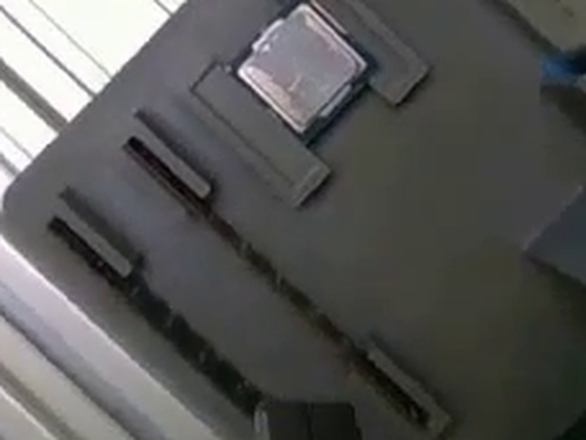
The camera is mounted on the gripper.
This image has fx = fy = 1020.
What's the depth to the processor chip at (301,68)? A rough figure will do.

About 13 in.

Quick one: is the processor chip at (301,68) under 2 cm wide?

no

